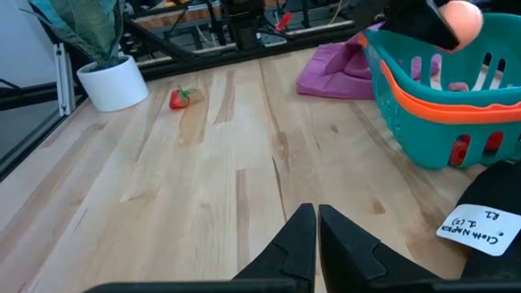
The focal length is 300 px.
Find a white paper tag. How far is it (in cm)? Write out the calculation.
Location: (482, 226)
Endpoints: (449, 215), (514, 238)
Span in the image = √((514 - 449)² + (238 - 215)²) = 69 px
Physical span ≈ 4.6 cm
Depth = focal length · physical span / span in the image = 300 · 4.6 / 69 = 20.0 cm
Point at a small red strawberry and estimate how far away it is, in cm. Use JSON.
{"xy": [179, 95], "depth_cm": 51.6}
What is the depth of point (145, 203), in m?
0.319
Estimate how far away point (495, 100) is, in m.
0.221
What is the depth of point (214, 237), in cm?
26.8
